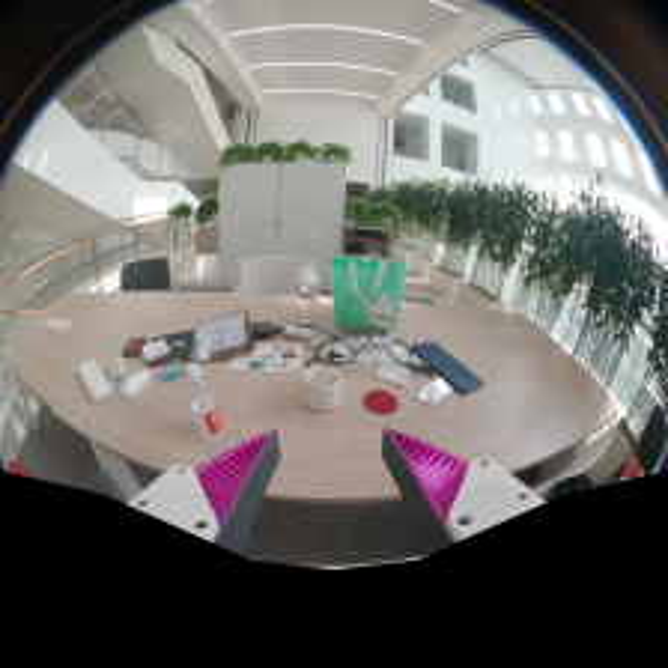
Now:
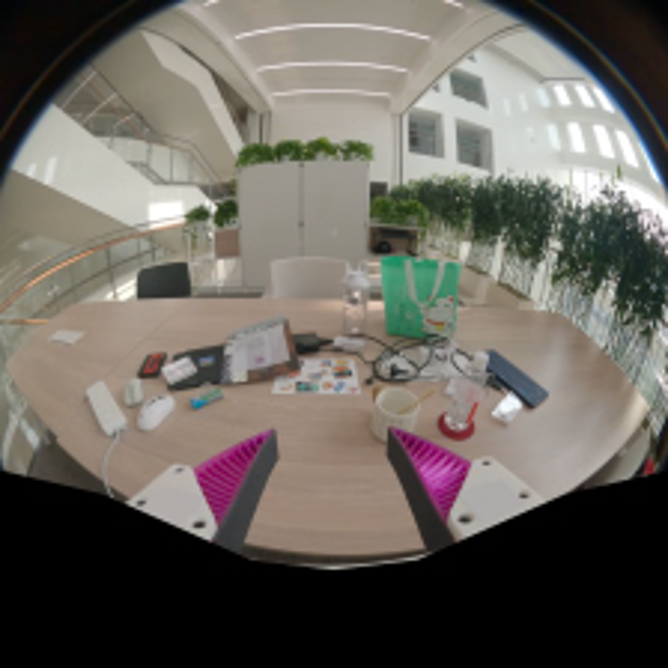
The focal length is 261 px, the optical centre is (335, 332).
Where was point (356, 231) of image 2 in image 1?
[330, 231]
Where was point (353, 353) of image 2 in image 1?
[300, 339]
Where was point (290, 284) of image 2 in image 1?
[257, 280]
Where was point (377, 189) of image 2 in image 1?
[359, 189]
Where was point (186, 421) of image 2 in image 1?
[159, 389]
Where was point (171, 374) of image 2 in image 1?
[149, 353]
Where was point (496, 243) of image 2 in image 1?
[469, 245]
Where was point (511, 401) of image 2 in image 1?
[441, 386]
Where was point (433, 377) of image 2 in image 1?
[368, 361]
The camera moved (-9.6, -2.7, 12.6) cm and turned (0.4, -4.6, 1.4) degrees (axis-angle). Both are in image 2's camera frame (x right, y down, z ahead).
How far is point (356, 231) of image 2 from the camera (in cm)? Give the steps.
In image 1: (330, 231)
Lens distortion: small
With the camera's turn undone = (330, 231) rotated by (-0.4, 4.6, -1.4) degrees = (349, 233)
Parallax in x = 349 − 356 = -7 px, too small to triangulate
Depth ≈ 284.4 cm
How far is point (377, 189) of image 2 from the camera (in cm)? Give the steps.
In image 1: (359, 189)
Lens distortion: too large to triangulate
Depth ≈ 625.1 cm
